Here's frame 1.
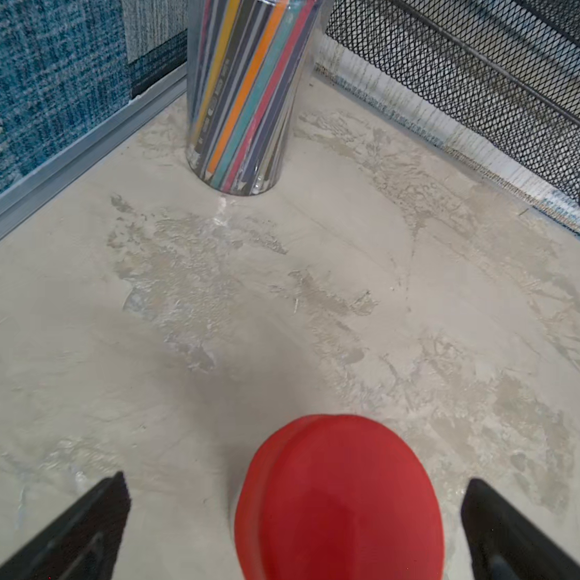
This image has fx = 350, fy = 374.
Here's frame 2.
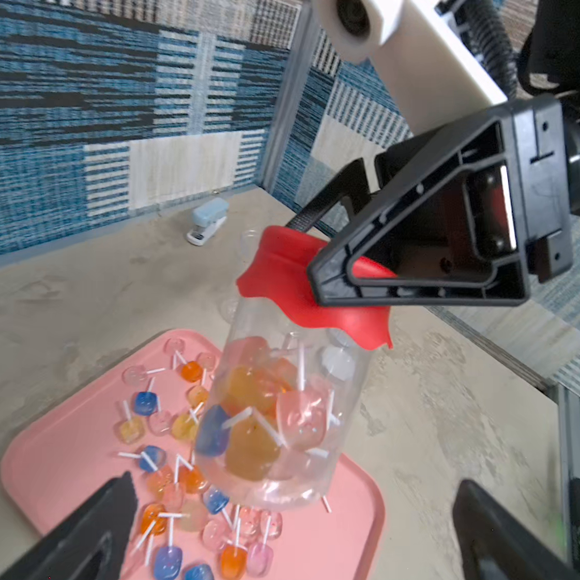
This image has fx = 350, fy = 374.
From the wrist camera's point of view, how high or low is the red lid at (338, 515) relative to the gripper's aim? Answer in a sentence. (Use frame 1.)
I'd say 0.7 inches down.
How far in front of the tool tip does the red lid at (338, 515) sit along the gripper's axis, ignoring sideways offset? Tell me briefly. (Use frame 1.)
Looks like 0.2 inches.
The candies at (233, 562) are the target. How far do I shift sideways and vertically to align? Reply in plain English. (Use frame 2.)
2.0 inches left and 8.7 inches down to line up with the candies at (233, 562).
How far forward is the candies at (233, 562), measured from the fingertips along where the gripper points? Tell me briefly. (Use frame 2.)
4.0 inches along the approach axis.
